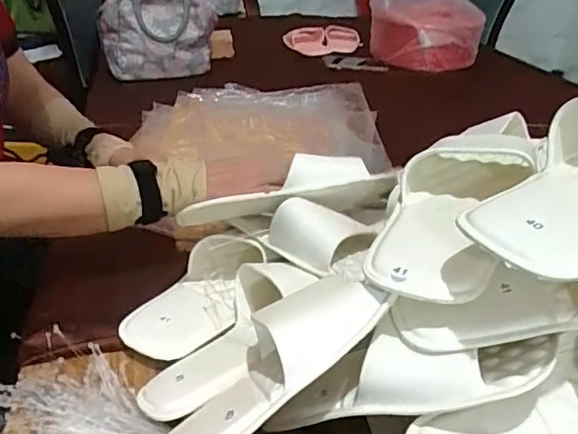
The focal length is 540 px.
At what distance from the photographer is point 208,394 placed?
415mm

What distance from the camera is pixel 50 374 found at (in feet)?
1.526

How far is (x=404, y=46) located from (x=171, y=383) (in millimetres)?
1216

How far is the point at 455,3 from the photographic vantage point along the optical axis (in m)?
1.511

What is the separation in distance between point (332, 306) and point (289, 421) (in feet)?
0.325

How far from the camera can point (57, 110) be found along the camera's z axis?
81.5 centimetres

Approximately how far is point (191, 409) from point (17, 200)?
27.4cm

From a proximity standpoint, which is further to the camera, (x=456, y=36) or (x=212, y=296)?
(x=456, y=36)

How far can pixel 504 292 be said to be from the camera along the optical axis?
1.224 ft

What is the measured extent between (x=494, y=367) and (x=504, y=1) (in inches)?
76.72

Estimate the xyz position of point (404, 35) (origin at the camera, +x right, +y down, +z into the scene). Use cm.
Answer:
(31.0, -49.0, 145.2)

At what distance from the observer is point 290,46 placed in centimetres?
156.3

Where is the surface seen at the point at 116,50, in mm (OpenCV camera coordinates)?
(-397, -384, 1239)

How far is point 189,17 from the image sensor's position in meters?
1.236

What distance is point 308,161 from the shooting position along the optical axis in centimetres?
54.6

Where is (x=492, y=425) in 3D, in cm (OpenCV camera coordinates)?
(13.3, 13.5, 35.1)

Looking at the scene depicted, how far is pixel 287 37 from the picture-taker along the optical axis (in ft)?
5.121

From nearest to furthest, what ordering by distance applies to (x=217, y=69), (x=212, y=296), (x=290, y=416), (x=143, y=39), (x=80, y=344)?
(x=290, y=416)
(x=80, y=344)
(x=212, y=296)
(x=143, y=39)
(x=217, y=69)

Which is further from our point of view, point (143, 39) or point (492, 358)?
point (143, 39)

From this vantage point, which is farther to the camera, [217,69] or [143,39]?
[217,69]

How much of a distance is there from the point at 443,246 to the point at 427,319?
5.6 centimetres

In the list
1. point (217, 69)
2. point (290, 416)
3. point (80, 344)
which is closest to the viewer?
point (290, 416)

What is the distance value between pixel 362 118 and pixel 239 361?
66.7 cm
